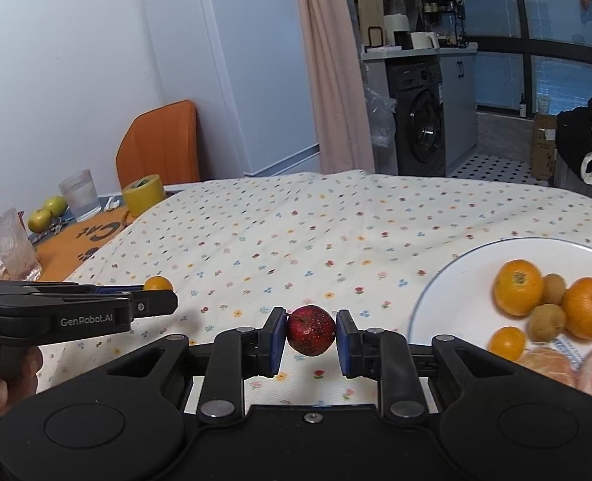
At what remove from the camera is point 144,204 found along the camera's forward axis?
1.755 feet

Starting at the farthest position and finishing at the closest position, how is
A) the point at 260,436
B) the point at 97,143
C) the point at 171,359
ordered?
1. the point at 97,143
2. the point at 171,359
3. the point at 260,436

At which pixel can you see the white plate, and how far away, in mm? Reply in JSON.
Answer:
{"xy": [447, 312], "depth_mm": 193}

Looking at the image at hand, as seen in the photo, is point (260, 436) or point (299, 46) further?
point (299, 46)

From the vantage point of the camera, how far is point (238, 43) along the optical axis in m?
0.873

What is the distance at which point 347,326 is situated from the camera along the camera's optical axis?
0.116 m

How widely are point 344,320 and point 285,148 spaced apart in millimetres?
1066

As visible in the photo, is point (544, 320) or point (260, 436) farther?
point (544, 320)

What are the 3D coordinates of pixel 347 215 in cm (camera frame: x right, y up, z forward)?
(5.9, 2.9, 36.7)

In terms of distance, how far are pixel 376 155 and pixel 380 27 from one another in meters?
0.726

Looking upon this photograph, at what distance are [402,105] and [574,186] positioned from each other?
0.963m

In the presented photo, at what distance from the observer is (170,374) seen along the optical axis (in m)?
0.072

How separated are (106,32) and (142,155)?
0.598 m

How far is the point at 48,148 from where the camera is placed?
980mm

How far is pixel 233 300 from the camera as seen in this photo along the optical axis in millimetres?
290

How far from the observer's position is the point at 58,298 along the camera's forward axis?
137mm

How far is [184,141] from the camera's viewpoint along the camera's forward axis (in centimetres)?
102.7

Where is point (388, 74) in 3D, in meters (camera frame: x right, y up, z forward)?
(0.442, 0.808, 1.376)

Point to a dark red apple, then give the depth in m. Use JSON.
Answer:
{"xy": [311, 330], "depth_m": 0.130}
